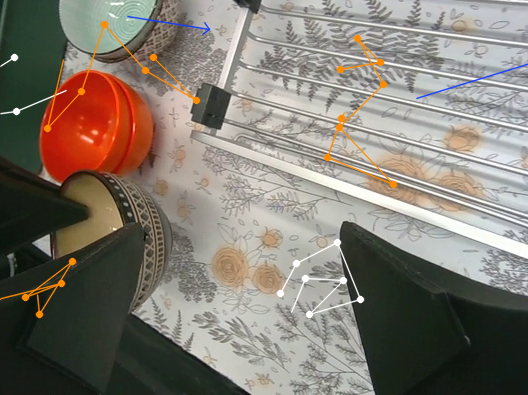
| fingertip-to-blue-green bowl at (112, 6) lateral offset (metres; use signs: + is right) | -0.134 |
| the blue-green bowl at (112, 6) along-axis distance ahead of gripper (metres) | 0.284 |
